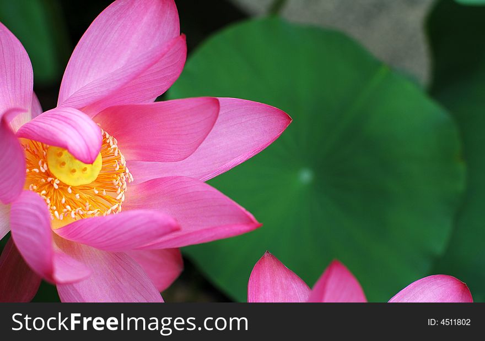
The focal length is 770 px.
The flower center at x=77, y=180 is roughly 0.050 m across.
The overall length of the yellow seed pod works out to 0.026 m.
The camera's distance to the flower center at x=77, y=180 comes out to 0.377 m.
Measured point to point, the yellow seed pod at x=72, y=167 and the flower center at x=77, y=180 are 0.007 m apart.
